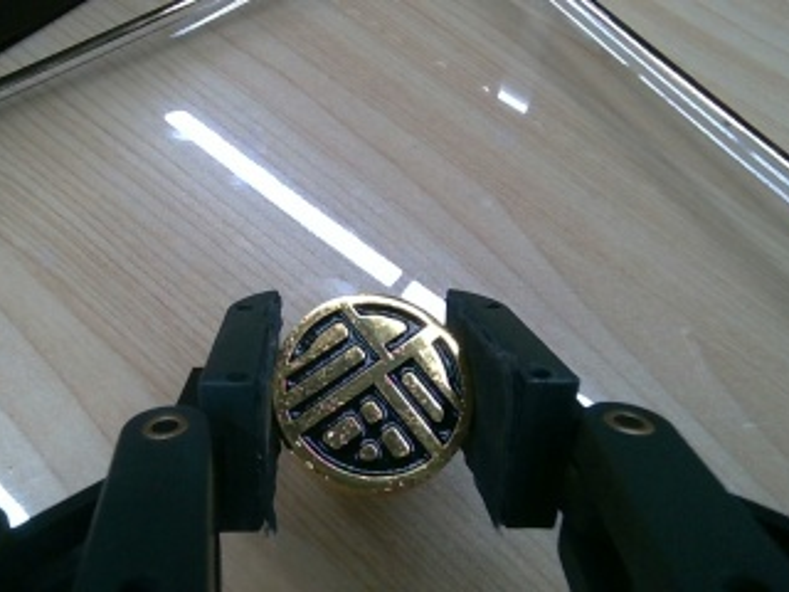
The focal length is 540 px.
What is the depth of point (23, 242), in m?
0.133
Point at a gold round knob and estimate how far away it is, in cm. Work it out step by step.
Pixel: (371, 393)
Opposite edges: (373, 297), (373, 489)
Apparent size = 489 - 297 = 192 px
Actual size: about 3.0 cm
Distance = focal length * actual size / apparent size = 540 * 3.0 / 192 = 8.4 cm
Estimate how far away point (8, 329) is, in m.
0.125
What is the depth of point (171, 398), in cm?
12.1
